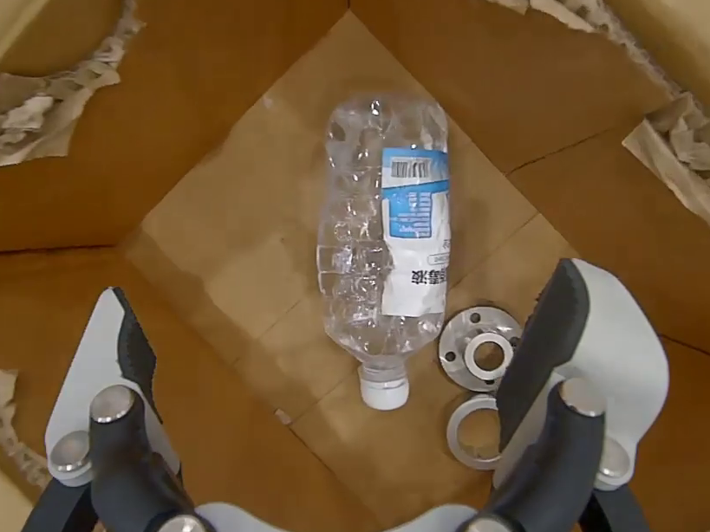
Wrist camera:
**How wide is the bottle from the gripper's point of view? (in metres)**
Around 0.078 m

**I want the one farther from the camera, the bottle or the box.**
The box

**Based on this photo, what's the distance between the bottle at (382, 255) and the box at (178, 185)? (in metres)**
Around 0.151 m

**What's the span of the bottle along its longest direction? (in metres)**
Around 0.190 m

